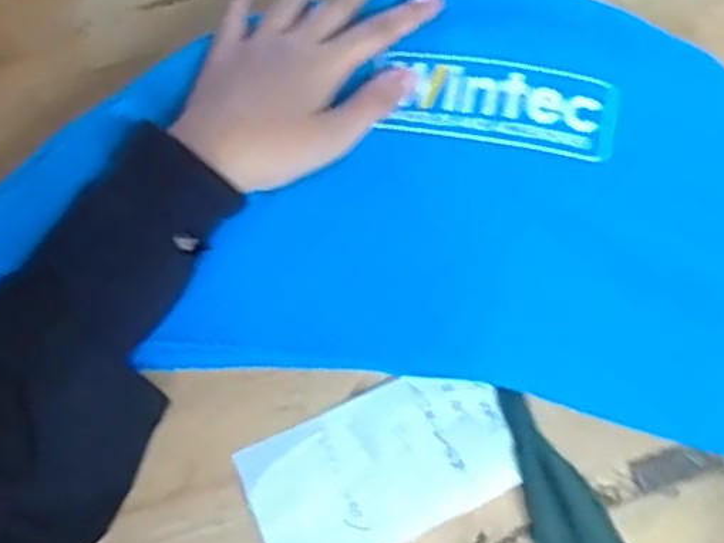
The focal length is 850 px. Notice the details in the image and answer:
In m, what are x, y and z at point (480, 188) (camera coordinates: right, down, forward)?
(0.062, -0.044, 0.442)

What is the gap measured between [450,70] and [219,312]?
178 mm

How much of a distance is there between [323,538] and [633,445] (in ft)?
0.555

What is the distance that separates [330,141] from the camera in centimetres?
43.7

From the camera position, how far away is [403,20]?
18.30 inches

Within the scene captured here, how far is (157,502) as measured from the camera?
45.0 cm

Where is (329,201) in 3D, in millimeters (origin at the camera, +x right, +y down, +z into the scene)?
(-16, -37, 436)

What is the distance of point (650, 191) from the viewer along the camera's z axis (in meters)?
0.428

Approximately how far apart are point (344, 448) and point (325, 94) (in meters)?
0.188

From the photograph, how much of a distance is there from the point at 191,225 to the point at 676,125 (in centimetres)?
25.0

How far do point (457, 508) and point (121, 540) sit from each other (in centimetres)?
17.2

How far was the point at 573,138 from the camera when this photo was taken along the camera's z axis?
43.8cm

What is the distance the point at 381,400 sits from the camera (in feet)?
1.522

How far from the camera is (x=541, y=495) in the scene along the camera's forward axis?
1.424 feet

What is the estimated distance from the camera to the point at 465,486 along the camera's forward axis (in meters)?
0.438

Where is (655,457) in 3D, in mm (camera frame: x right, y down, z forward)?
(155, 98, 444)

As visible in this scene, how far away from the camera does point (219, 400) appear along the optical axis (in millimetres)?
466

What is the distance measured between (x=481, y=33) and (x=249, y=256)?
0.177 metres
